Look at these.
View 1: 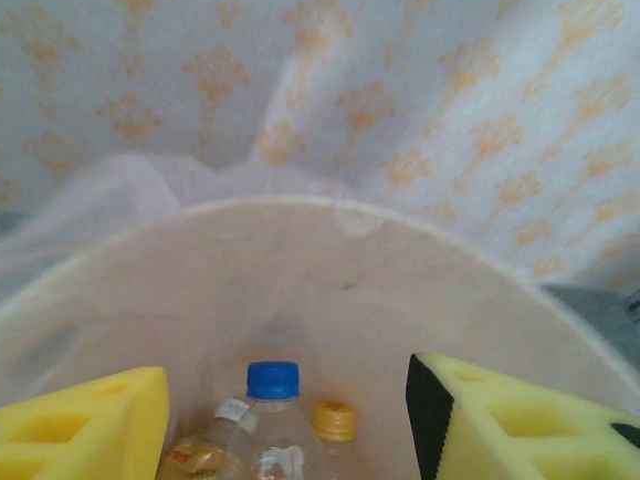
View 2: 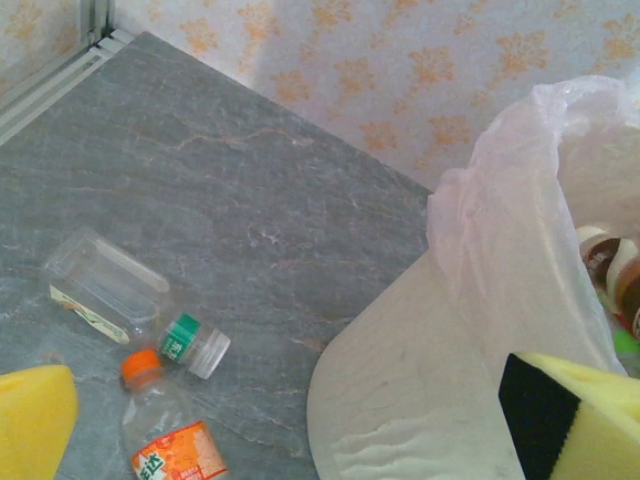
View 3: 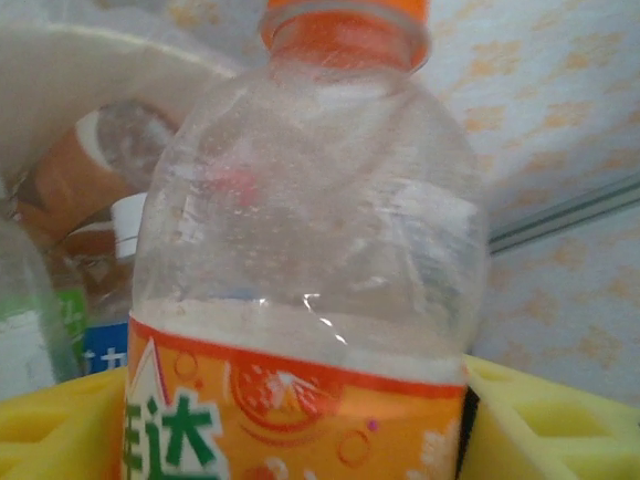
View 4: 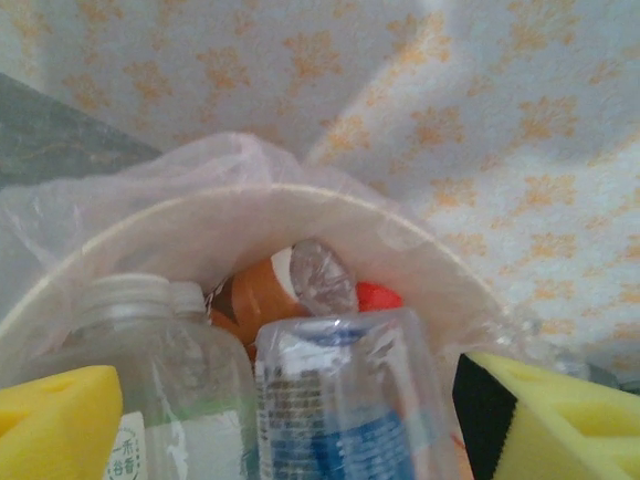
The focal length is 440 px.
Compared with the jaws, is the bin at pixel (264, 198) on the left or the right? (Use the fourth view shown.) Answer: Left
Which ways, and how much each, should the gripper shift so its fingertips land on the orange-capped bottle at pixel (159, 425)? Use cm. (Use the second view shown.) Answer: Left by 9.2 centimeters / down by 20.2 centimeters / forward by 14.6 centimeters
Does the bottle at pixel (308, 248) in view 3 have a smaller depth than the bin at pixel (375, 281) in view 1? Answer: Yes
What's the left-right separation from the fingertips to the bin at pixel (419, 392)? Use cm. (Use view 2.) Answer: Right by 7.5 centimeters
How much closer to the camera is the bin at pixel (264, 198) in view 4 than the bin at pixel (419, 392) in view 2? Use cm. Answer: 4.1 centimeters
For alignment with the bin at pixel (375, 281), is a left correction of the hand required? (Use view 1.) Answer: No
